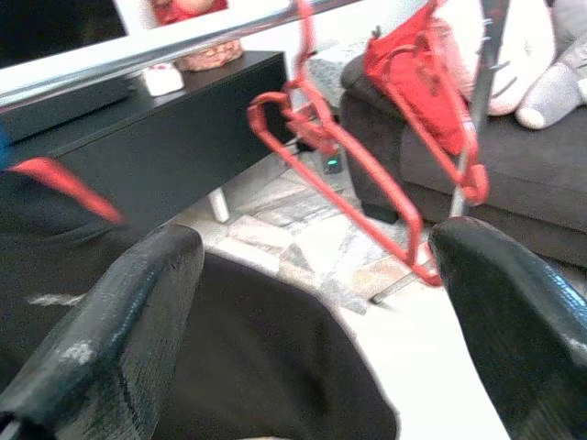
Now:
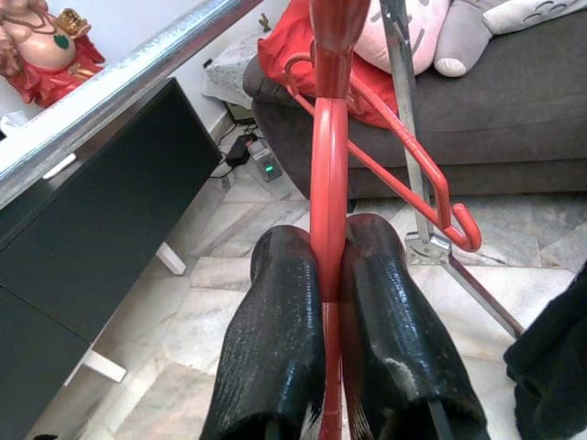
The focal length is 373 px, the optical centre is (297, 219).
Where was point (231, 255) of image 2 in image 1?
[271, 222]
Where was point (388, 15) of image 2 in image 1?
[488, 38]
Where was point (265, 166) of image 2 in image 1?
[329, 159]
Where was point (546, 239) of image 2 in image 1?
hidden
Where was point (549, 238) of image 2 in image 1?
hidden
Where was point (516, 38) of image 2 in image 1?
out of view
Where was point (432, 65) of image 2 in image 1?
[514, 111]
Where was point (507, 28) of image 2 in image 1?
out of view
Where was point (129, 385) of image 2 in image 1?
hidden
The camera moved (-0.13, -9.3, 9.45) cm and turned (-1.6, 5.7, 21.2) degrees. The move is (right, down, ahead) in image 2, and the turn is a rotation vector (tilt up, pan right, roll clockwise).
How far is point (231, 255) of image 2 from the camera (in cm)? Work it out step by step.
In image 1: (271, 222)
Lens distortion: small
Without the rotation = (271, 222) rotated by (1.6, -5.7, -21.2) degrees = (235, 228)
Disparity in y = 228 - 255 = -27 px
Pixels from centre = 228 - 219 = 9 px
Depth = (focal length * move down - pixels from centre * move ahead) / disparity = (373 * (-9.3) - 9 * 9.45) / (-27) = (-3468.9 - 85.05) / (-27) = -3553.95 / (-27) = 131.6 cm
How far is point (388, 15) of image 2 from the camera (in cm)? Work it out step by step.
In image 1: (488, 38)
Lens distortion: small
Without the rotation = (488, 38) rotated by (1.6, -5.7, -21.2) degrees = (370, -18)
Disparity in y = -18 - 15 = -33 px
Pixels from centre = -18 - 219 = -237 px
Depth = (focal length * move down - pixels from centre * move ahead) / disparity = (373 * (-9.3) - (-237) * 9.45) / (-33) = (-3468.9 - (-2239.65)) / (-33) = -1229.25 / (-33) = 37.2 cm
